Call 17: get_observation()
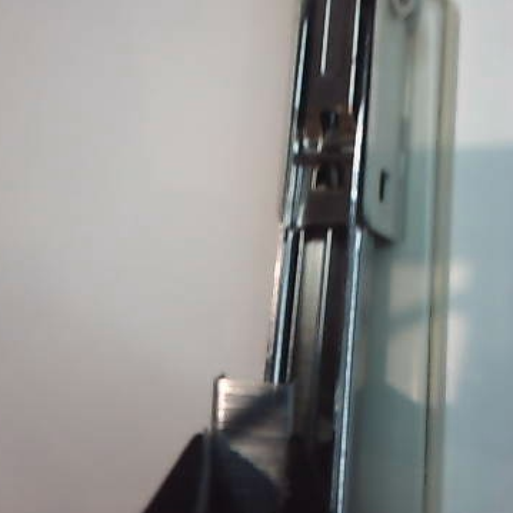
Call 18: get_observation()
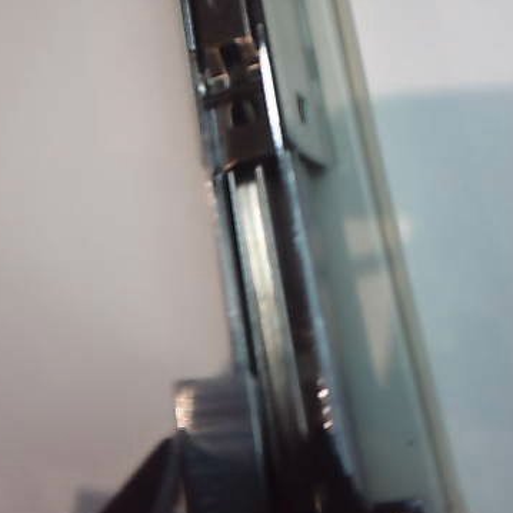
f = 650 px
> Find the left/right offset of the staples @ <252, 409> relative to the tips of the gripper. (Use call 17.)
Should be 0.1 cm to the right.
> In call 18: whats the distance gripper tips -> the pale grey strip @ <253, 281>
roughly 2.7 cm
